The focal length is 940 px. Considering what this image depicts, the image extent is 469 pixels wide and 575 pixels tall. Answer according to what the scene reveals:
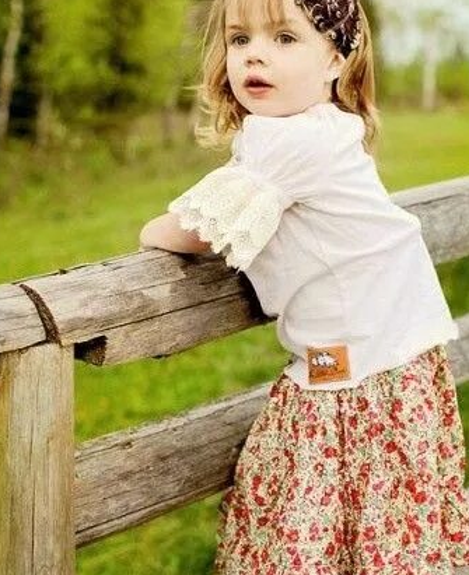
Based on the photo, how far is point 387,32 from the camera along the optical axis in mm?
52222

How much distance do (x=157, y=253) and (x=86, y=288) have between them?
210 mm

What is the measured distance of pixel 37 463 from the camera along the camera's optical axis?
1527 millimetres

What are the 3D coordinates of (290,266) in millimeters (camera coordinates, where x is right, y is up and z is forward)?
(107, 40, 1796)

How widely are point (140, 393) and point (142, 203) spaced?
697cm

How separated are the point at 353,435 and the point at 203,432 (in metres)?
0.33

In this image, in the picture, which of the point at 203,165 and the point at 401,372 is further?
the point at 203,165

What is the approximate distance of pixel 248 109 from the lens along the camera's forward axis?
1929 mm

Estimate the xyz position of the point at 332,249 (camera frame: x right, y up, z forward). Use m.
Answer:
(0.18, 0.07, 1.77)

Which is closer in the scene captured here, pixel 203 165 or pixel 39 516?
pixel 39 516

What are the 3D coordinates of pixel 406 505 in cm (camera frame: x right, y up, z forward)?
(34, -43, 185)

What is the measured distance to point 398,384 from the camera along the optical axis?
184cm

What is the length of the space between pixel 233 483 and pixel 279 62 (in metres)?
0.89

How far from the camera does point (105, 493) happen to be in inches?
69.3

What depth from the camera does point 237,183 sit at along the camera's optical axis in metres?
1.67

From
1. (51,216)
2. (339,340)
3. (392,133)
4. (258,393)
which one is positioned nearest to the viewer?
(339,340)

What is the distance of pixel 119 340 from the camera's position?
165 cm

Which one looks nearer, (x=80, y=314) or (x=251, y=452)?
(x=80, y=314)

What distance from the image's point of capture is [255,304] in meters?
1.92

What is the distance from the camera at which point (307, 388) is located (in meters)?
1.84

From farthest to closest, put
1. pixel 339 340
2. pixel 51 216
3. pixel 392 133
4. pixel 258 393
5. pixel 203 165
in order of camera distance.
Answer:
pixel 392 133 > pixel 203 165 > pixel 51 216 > pixel 258 393 > pixel 339 340

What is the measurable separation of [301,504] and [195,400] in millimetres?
3937

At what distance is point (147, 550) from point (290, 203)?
9.01 ft
